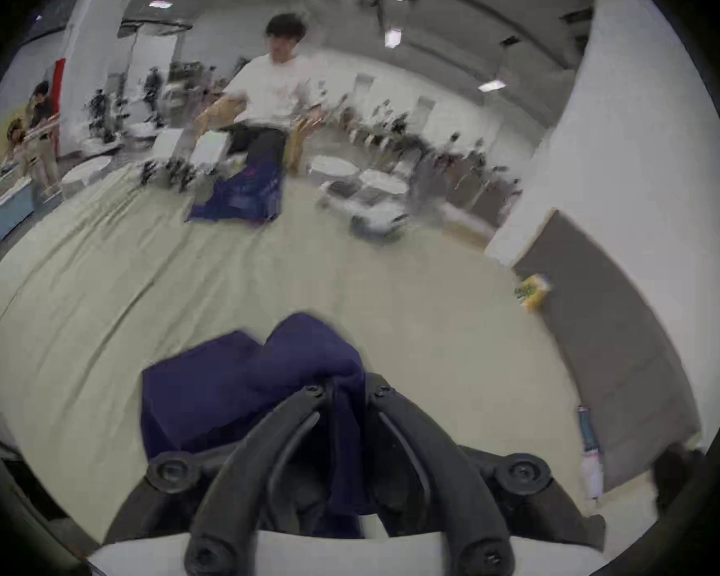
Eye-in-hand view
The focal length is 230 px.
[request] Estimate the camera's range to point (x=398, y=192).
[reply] 130 centimetres.
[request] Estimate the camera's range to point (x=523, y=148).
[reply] 512 centimetres.
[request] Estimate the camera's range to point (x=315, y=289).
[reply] 47 centimetres.
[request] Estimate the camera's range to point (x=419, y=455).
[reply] 6 centimetres.
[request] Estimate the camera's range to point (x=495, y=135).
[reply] 524 centimetres.
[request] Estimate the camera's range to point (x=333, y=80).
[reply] 498 centimetres.
